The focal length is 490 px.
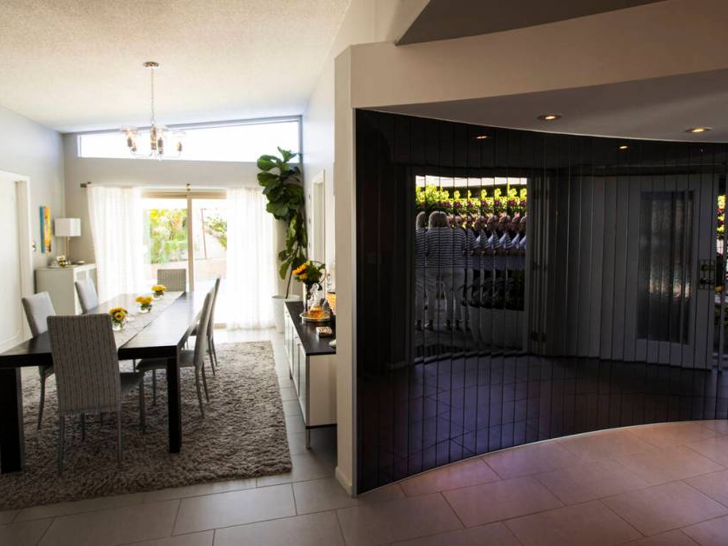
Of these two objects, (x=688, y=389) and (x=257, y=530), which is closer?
(x=257, y=530)

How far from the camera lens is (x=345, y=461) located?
2.77m

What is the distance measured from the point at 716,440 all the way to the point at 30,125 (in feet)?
24.1

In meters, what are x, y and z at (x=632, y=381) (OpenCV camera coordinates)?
(1.99, 0.80, 3.58)

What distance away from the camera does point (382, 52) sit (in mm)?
2498

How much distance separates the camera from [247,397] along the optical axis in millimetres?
4133

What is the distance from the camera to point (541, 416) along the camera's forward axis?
3.37 metres

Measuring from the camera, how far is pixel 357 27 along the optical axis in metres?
3.60

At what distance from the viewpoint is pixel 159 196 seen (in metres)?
7.01

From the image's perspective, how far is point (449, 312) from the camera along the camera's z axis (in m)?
2.95

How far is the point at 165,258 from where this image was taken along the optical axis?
7.11 m

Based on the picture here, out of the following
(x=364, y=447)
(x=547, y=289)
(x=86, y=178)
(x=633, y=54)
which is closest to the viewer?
(x=633, y=54)

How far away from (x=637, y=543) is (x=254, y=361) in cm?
391

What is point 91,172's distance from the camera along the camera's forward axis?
6.70 metres

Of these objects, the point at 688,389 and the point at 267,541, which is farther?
the point at 688,389

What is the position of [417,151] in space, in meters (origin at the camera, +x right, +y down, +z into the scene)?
(0.30, -0.68, 2.74)

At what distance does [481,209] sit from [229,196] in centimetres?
489

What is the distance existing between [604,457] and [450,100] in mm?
2408

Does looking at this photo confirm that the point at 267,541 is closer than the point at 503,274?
Yes

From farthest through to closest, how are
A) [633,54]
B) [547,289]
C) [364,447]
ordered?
1. [547,289]
2. [364,447]
3. [633,54]

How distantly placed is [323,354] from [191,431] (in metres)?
1.18

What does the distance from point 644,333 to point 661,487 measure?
1.20 metres

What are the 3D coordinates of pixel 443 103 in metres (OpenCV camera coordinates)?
(0.40, -0.86, 2.49)
